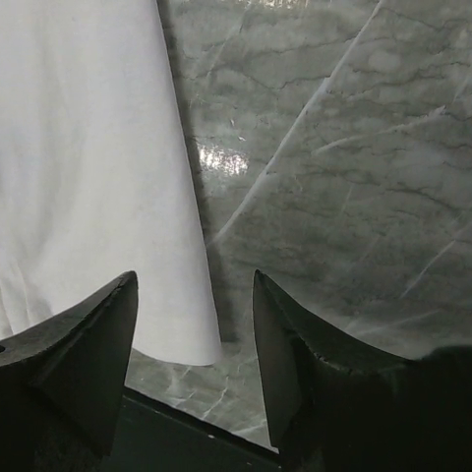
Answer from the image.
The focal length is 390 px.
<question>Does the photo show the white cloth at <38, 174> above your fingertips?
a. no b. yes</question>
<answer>b</answer>
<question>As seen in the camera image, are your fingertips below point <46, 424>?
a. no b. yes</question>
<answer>a</answer>
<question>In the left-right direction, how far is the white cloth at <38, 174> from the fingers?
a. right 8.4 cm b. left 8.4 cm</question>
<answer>b</answer>
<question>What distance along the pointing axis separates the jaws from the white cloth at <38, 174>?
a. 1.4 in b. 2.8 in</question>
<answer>b</answer>
